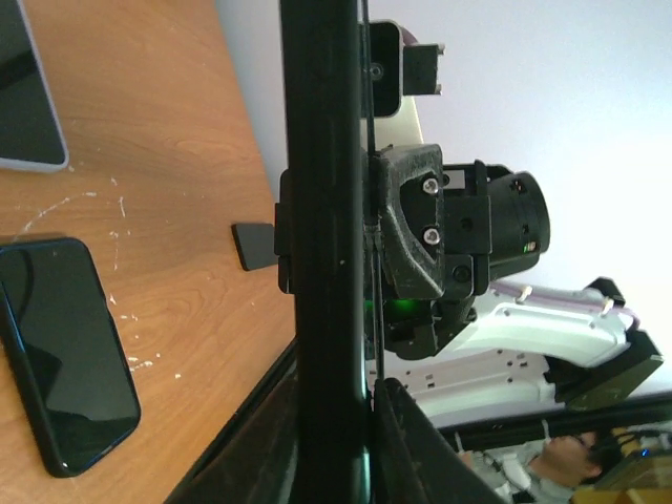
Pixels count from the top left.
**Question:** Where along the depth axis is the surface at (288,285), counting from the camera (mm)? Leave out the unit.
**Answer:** 205

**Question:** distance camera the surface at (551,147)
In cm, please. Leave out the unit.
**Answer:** 73.1

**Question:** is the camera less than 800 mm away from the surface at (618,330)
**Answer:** yes

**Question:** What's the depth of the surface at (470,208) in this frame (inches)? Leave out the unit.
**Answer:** 7.4

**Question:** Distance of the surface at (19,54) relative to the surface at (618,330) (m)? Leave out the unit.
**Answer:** 0.533

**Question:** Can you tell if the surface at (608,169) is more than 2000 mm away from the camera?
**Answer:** no

